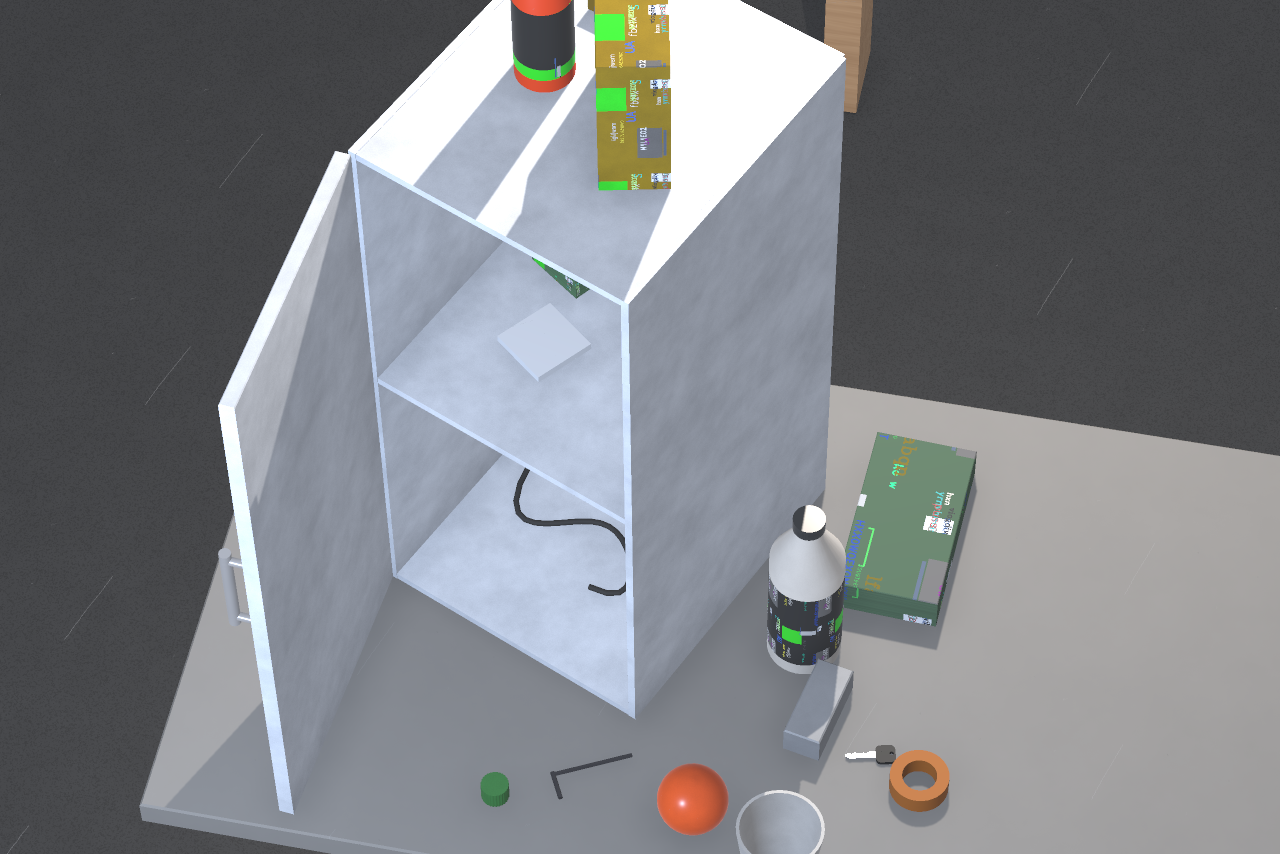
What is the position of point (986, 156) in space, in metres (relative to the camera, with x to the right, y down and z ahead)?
(0.439, -0.343, 5.240)

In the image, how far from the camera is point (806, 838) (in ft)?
12.100

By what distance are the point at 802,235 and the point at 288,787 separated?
2.252ft

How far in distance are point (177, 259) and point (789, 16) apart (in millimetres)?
869

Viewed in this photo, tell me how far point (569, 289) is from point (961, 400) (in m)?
1.375

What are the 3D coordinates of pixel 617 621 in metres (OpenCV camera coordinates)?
(-0.021, 0.183, 3.883)

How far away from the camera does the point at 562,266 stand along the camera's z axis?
334.7cm

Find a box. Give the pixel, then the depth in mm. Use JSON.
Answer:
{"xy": [633, 94], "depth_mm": 3297}

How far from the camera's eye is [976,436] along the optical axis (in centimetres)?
401.6

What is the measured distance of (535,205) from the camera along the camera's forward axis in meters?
3.385

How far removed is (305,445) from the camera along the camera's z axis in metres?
3.499

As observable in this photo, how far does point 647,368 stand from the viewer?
11.243 ft

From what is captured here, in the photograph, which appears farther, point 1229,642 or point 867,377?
point 867,377

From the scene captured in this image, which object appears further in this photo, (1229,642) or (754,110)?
(1229,642)

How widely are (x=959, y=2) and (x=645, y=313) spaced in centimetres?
212.3

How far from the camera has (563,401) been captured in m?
3.651

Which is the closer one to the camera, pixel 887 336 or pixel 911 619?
pixel 911 619

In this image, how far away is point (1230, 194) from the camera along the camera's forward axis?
17.060ft

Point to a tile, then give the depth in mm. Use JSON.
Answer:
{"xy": [544, 342], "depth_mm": 3681}
